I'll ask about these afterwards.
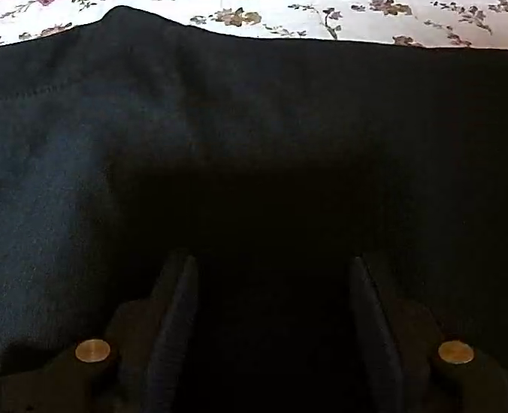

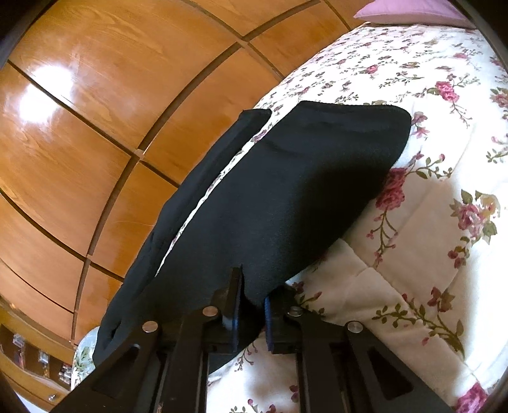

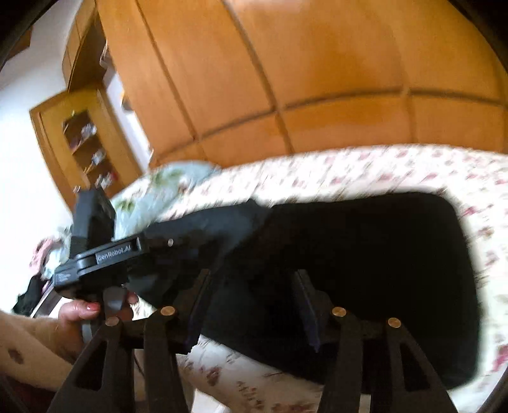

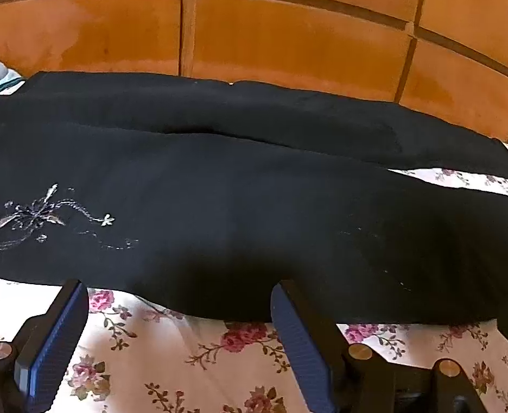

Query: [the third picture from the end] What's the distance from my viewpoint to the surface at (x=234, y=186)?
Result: 0.195 m
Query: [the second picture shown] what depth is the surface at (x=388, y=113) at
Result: 0.103 m
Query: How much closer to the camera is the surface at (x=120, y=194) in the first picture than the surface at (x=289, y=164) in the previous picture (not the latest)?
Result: 0.381 m
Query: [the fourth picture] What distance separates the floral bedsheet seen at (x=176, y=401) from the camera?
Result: 0.154 m
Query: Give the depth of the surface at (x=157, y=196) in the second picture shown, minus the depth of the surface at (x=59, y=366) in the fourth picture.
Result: 0.395 m
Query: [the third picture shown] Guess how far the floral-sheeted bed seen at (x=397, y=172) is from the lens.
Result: 0.289 m
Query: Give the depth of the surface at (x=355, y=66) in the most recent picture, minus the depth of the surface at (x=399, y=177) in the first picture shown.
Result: 0.393 m
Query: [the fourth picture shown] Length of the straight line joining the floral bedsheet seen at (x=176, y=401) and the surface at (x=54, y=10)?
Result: 0.589 m
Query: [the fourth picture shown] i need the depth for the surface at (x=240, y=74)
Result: 0.530 m
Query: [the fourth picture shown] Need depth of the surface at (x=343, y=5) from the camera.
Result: 0.460 m
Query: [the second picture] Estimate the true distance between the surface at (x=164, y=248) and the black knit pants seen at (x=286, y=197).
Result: 0.242 m
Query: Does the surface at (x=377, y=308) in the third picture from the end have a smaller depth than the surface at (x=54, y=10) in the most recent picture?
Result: yep
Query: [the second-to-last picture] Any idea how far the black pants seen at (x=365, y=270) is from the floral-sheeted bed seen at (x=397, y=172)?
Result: 0.251 m
